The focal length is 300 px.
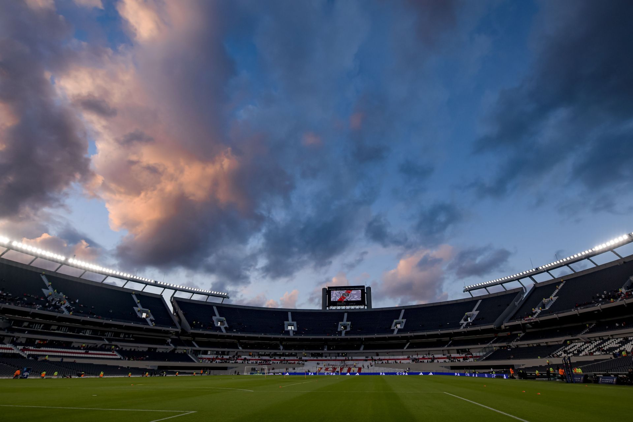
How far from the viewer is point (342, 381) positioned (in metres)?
29.9

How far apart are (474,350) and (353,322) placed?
29.2 m

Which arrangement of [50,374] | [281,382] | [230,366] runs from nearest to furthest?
[281,382] → [50,374] → [230,366]

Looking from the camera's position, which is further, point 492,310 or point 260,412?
point 492,310

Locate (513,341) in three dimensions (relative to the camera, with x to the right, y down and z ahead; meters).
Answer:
(35.99, 23.82, 55.19)

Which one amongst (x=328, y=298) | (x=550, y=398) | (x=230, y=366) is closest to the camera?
(x=550, y=398)

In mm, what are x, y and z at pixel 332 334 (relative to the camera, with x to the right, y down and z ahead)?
(3924, 31019, 75688)

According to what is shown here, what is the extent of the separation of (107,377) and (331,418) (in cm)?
4416

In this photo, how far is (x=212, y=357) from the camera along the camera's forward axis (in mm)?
65062

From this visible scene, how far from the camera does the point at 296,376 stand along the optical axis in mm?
44469

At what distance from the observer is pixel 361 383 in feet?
87.2

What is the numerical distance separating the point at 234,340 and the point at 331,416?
7186cm

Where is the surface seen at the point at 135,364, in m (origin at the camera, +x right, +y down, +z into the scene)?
(-30.79, 26.19, 51.44)

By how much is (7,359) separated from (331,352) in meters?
56.6

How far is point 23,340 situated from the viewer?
43844mm

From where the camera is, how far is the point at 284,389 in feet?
61.4

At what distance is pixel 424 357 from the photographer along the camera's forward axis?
64438 mm

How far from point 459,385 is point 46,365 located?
48378mm

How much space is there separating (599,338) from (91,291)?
285 feet

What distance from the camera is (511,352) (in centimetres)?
5078

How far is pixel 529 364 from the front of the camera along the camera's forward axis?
45719mm

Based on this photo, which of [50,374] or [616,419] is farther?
[50,374]

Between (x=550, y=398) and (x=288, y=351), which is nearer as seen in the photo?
(x=550, y=398)
